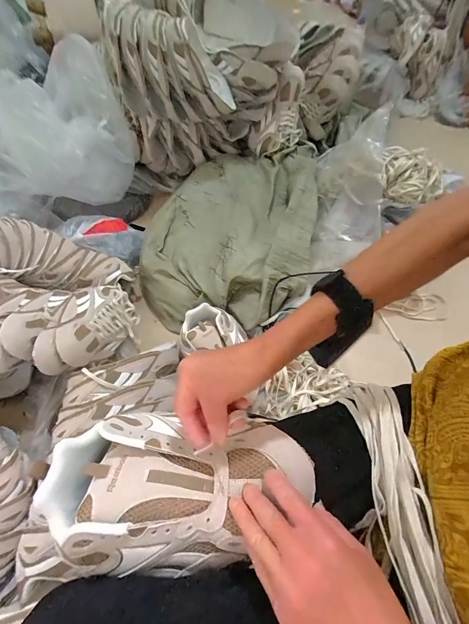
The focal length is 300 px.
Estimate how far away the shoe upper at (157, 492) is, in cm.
27.4
